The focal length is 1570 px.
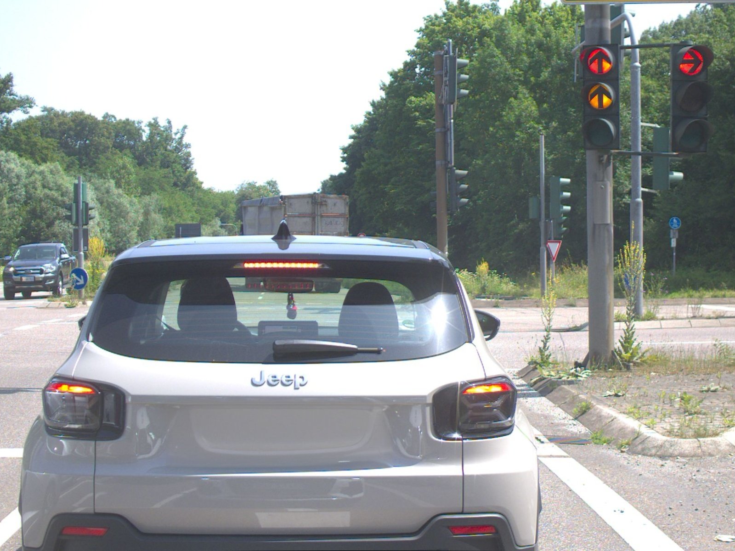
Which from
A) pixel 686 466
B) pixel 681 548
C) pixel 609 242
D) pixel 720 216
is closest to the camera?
pixel 681 548

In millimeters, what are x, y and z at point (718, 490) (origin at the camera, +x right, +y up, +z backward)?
(2203, -1339, -9902)

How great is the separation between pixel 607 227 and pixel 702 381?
4913 cm

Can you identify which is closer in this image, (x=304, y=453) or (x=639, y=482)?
(x=304, y=453)

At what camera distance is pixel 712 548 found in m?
7.99

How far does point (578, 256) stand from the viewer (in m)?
66.5

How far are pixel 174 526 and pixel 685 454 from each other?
684cm

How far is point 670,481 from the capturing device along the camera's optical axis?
10236 millimetres

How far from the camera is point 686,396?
14449 mm

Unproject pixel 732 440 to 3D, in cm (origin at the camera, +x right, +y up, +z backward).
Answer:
(263, -118, -1140)

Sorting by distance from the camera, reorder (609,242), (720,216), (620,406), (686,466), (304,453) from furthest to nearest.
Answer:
(609,242), (720,216), (620,406), (686,466), (304,453)

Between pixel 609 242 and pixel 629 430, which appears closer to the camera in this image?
pixel 629 430

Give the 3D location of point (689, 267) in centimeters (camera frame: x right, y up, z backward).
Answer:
(1203, 31, -5887)

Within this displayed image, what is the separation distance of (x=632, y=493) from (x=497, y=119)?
6302 cm

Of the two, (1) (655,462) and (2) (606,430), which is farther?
(2) (606,430)

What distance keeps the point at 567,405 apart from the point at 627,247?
169 ft

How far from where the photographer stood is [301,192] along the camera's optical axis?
198 ft

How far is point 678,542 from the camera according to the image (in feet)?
26.7

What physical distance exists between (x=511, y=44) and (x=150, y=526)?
66.9m

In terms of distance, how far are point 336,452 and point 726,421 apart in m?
7.73

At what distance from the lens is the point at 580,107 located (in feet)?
210

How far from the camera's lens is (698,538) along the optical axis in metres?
8.30

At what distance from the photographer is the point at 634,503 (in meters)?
9.36
